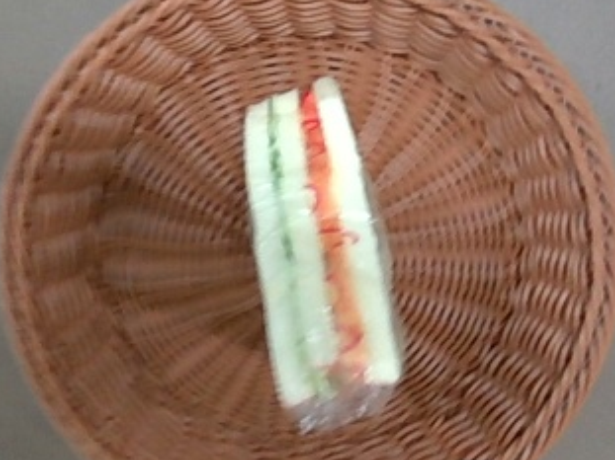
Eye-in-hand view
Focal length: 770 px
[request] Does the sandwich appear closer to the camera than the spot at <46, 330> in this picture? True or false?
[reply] True
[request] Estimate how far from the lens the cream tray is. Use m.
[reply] No cream tray in view, so I can't say.
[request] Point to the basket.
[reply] <89, 338>
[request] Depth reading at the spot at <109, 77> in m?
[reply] 0.349 m
